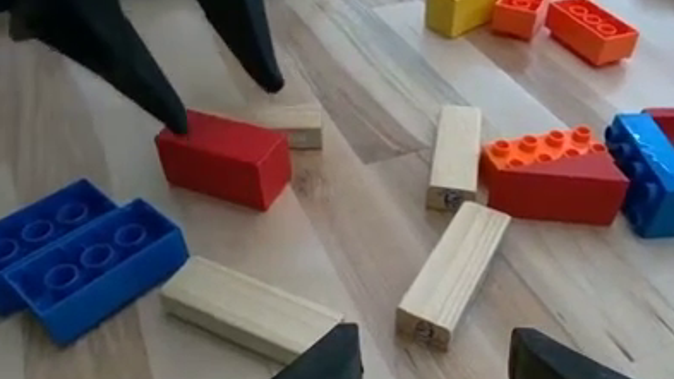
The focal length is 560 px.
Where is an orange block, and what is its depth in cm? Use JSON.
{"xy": [594, 35], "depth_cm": 38.9}
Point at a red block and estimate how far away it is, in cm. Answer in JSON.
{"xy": [228, 162], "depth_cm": 26.9}
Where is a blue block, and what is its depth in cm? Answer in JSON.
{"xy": [88, 276], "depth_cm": 23.4}
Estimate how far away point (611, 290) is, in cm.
25.7
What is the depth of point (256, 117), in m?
0.34
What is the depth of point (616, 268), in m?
0.27
